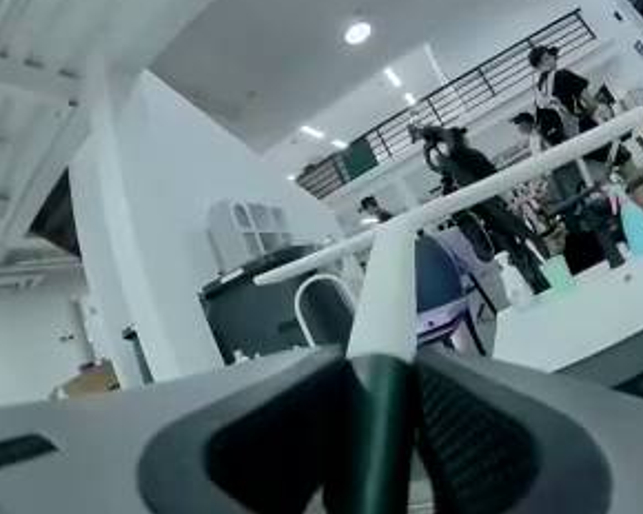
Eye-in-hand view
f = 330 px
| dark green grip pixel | (360, 497) |
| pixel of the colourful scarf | no colourful scarf in view |
